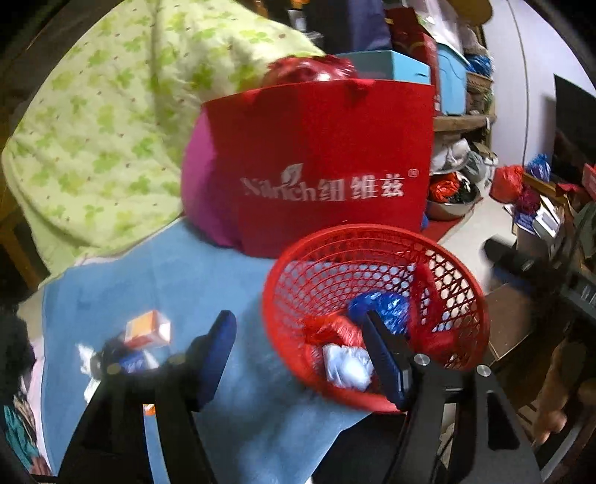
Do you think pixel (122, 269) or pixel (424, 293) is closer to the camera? pixel (424, 293)
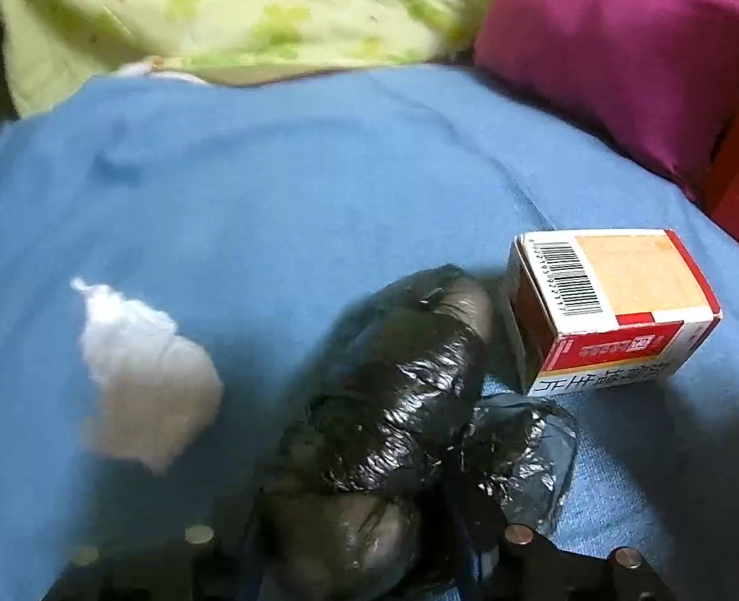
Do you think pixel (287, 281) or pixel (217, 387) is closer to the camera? pixel (217, 387)
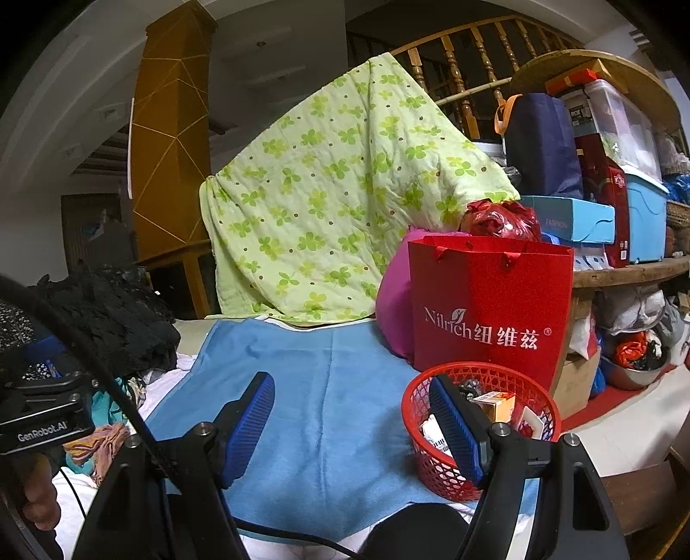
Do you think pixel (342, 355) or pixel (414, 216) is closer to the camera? pixel (342, 355)
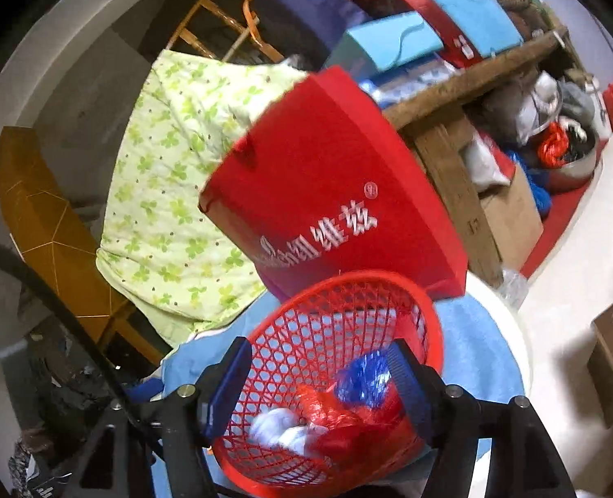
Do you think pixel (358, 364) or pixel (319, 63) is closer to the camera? pixel (358, 364)
